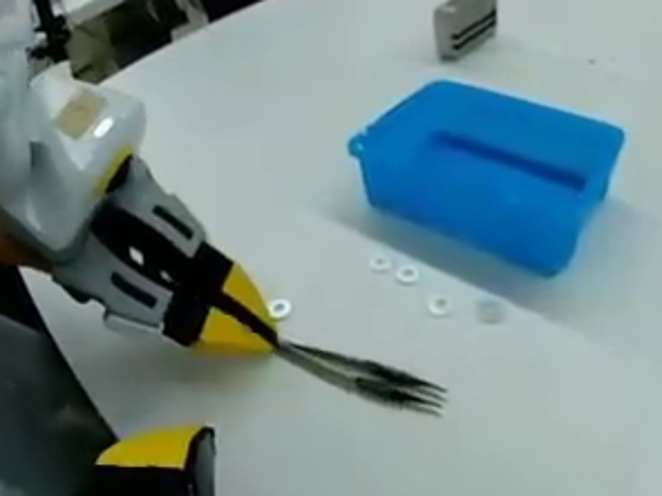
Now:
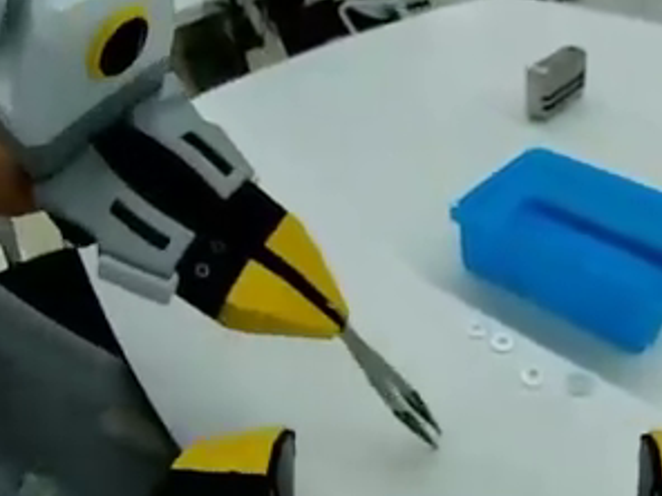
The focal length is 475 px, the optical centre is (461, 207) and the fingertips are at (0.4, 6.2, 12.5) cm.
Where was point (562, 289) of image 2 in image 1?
[465, 214]
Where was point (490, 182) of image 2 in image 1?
[392, 115]
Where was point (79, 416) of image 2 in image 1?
[6, 393]
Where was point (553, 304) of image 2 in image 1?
[461, 233]
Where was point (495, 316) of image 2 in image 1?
[400, 248]
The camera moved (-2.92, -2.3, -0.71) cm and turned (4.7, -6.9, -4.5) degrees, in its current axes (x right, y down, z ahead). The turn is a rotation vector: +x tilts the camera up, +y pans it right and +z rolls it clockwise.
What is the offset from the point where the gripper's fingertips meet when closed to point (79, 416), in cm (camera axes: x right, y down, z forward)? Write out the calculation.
Same point in image 1: (6, 393)
Lens distortion: too large to triangulate
Depth by eye ≈ 20.3 cm
Right of the camera ≈ -24.0 cm
Down from the camera ≈ 13.1 cm
From the fingertips = (right, down, depth) - fingertips = (-24.0, 13.1, 20.3) - (0.4, 6.2, 12.5) = (-24.4, 6.9, 7.8) cm
Between the fingers? no
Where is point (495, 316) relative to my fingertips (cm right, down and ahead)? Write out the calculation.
Same point in image 1: (400, 248)
Lens distortion: small
Corrected for the turn = (400, 248) rotated by (-4.7, 6.9, 4.5) degrees = (453, 284)
Parallax in x = 453 - 495 = -42 px
Pixels from centre = 453 - 461 = -8 px
Depth = (focal length · move right - pixels from centre · move ahead) / parallax = (475 · (-2.92) - (-8) · (-0.71)) / (-42) = (-1387 - 5.68) / (-42) = -1392.68 / (-42) = 33.2 cm
Right of the camera ≈ 2.4 cm
Down from the camera ≈ 7.8 cm
From the fingertips = (right, down, depth) - fingertips = (2.4, 7.8, 33.2) - (0.4, 6.2, 12.5) = (2.0, 1.6, 20.7) cm
Between the fingers? no
